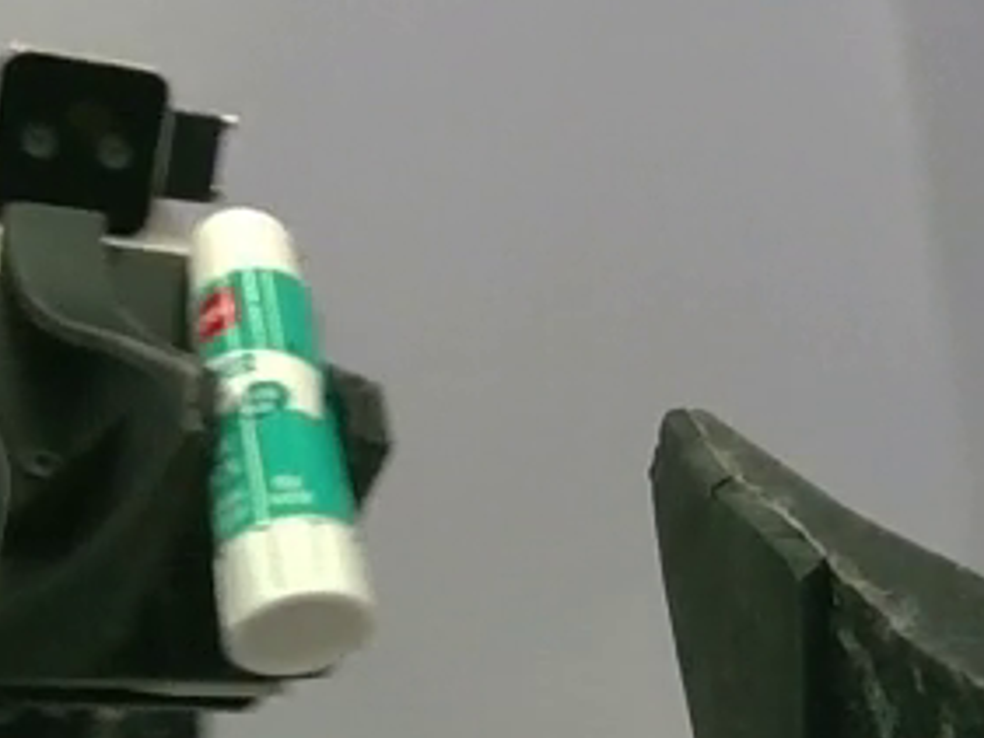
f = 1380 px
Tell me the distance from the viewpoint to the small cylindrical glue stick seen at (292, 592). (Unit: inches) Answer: ~6.8 in.
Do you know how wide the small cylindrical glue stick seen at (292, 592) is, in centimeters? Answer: ~1.7 cm.
